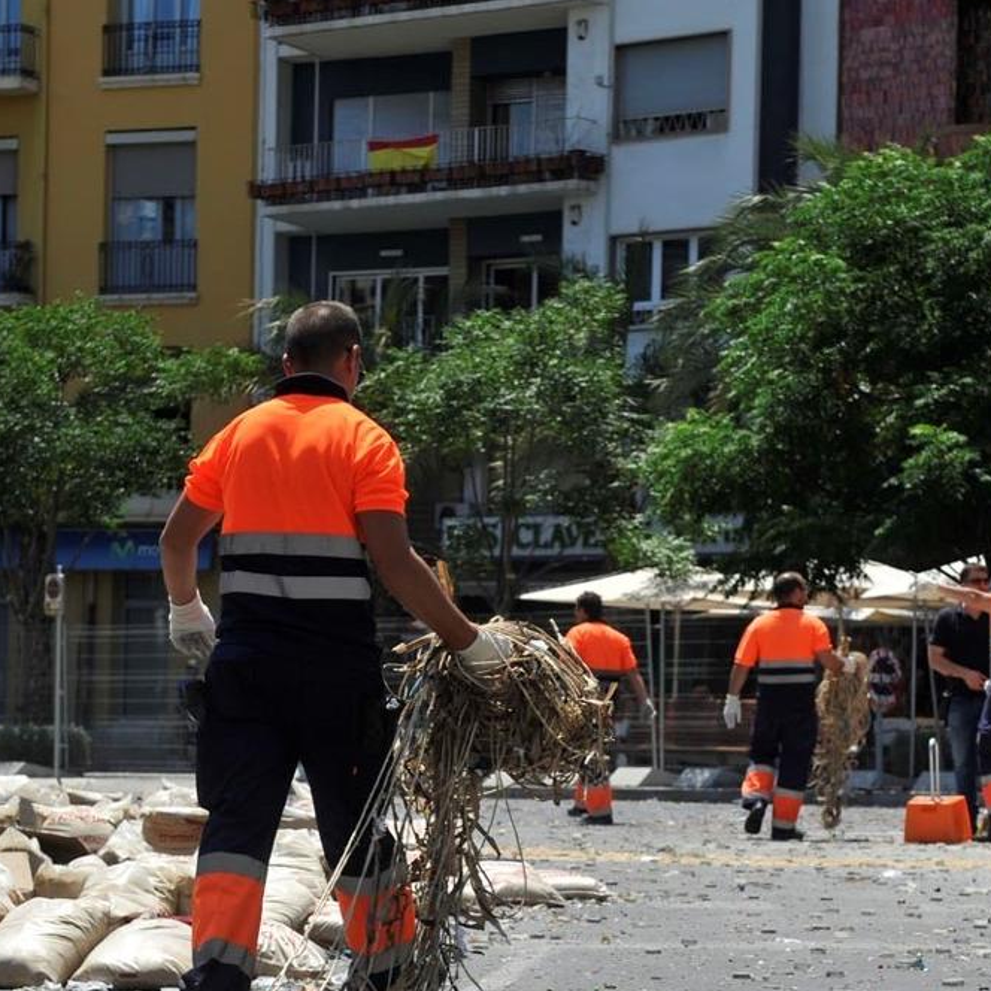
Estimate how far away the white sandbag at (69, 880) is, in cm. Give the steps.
Opposite edges: (34, 879), (105, 867)
Actual size ≈ 25.8 cm
Size in the image = √((105 − 34)² + (879 − 867)²) = 72 px
Focal length ≈ 3000 px
Distance from the camera = focal length × actual size ÷ size in the image = 3000 × 25.8 ÷ 72 = 1075.0 cm
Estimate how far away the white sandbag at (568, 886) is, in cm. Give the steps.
Opposite edges: (537, 872), (609, 897)
Actual size ≈ 34.2 cm
Size in the image = √((609 − 537)² + (897 − 872)²) = 76 px
Distance from the camera = focal length × actual size ÷ size in the image = 3000 × 34.2 ÷ 76 = 1350.0 cm
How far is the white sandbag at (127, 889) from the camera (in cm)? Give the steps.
Opposite edges: (78, 896), (187, 882)
Actual size ≈ 38.8 cm
Size in the image = √((187 − 78)² + (896 − 882)²) = 110 px
Distance from the camera = focal length × actual size ÷ size in the image = 3000 × 38.8 ÷ 110 = 1058.2 cm
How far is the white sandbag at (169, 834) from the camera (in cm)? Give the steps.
Opposite edges: (141, 831), (203, 831)
Actual size ≈ 25.7 cm
Size in the image = 203 − 141 = 62 px
Distance from the camera = focal length × actual size ÷ size in the image = 3000 × 25.7 ÷ 62 = 1243.5 cm
